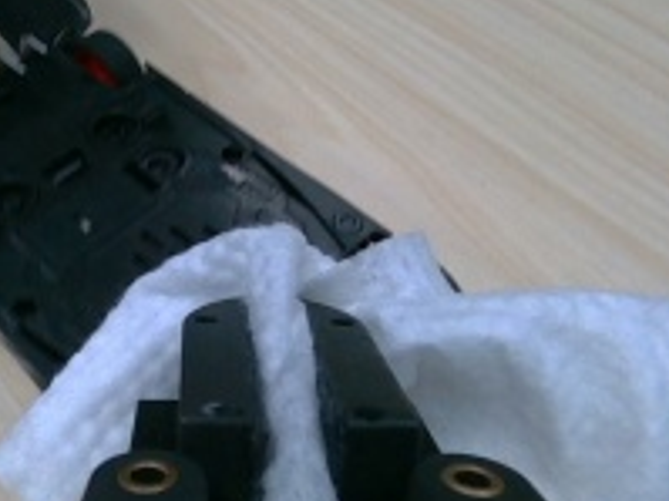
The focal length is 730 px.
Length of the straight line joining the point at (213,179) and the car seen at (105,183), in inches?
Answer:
~0.9 inches
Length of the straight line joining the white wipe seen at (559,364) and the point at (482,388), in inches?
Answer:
~0.4 inches
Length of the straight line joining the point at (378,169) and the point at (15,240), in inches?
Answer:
~3.9 inches
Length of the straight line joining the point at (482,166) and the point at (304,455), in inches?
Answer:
~5.6 inches
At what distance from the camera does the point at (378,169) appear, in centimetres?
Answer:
It's roughly 20.2 centimetres from the lens.
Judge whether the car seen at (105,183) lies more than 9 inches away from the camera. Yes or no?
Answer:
no
